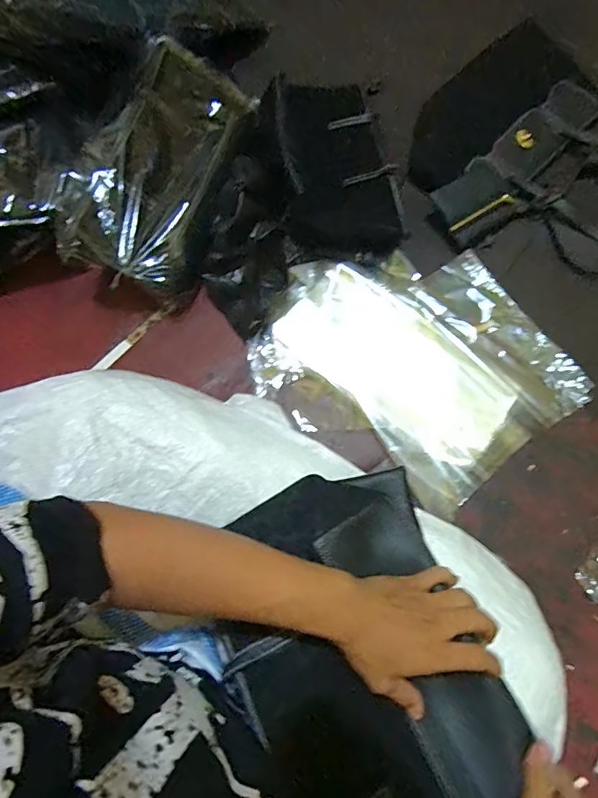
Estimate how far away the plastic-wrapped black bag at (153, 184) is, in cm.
68.7
